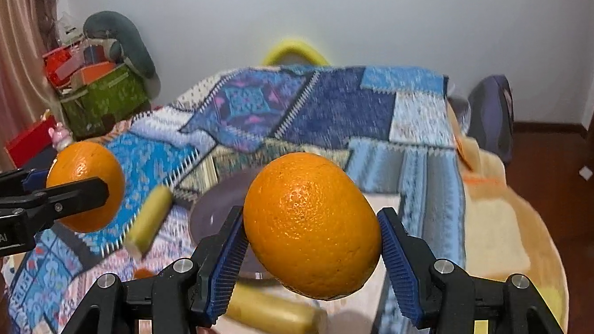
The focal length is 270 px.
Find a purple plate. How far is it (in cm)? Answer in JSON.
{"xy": [212, 208], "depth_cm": 33.7}
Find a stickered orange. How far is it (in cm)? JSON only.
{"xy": [312, 228], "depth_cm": 9.2}
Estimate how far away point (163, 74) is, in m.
1.482
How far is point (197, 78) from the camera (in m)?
1.478
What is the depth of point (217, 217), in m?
0.328
